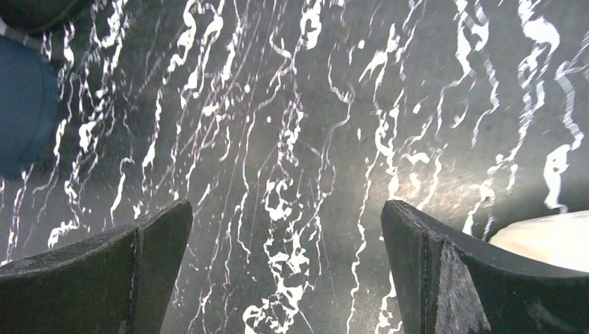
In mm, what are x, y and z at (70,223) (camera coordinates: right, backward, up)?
(-308, -453, -77)

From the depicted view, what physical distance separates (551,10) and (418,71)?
0.395 feet

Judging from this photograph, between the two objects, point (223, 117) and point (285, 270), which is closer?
point (285, 270)

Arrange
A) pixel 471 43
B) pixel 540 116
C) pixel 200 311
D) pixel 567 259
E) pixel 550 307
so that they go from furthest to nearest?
pixel 200 311 > pixel 471 43 > pixel 540 116 > pixel 567 259 > pixel 550 307

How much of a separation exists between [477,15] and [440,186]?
165 millimetres

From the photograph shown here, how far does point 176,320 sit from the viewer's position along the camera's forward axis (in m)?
0.371

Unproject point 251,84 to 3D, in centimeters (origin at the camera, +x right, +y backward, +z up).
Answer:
(-4.9, -37.8, 9.5)

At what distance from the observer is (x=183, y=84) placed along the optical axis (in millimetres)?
414

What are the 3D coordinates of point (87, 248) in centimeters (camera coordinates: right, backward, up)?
(-5.6, -8.8, -2.2)

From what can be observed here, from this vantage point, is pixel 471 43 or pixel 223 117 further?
pixel 223 117

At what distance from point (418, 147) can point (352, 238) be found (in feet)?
0.348

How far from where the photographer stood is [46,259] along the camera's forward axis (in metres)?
0.077

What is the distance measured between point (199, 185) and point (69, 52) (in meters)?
0.327

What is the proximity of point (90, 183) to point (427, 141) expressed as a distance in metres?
0.431

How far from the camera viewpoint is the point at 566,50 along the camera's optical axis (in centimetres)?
26.9

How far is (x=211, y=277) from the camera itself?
0.362m

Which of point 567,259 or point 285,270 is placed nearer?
point 567,259

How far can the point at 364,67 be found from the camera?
13.07 inches

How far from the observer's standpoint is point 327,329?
309 millimetres

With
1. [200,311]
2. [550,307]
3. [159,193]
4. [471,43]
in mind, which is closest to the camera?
[550,307]

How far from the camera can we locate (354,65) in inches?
13.24

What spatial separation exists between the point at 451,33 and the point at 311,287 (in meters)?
0.280

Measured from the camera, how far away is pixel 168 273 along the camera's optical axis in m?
0.125
